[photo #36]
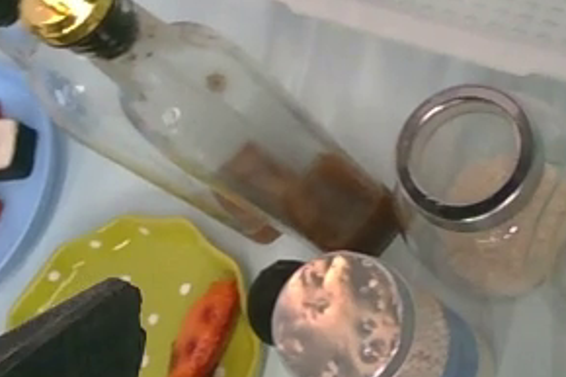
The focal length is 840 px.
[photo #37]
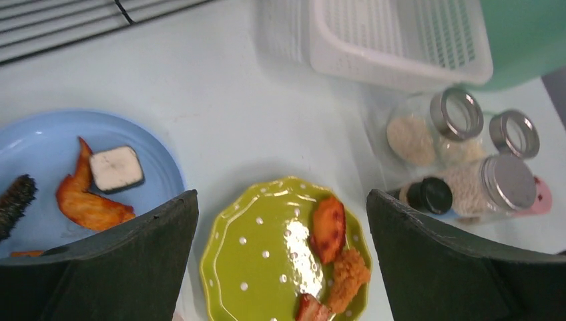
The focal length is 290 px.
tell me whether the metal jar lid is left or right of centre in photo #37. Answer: right
